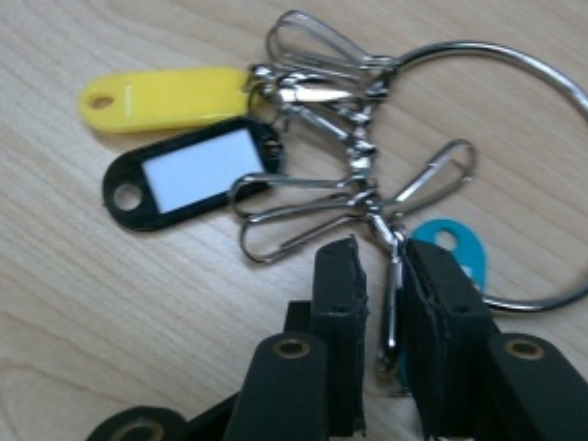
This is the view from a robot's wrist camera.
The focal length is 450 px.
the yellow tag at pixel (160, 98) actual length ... 4.5 cm
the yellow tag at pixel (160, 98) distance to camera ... 12.4 cm
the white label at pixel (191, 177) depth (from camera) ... 12.0 cm
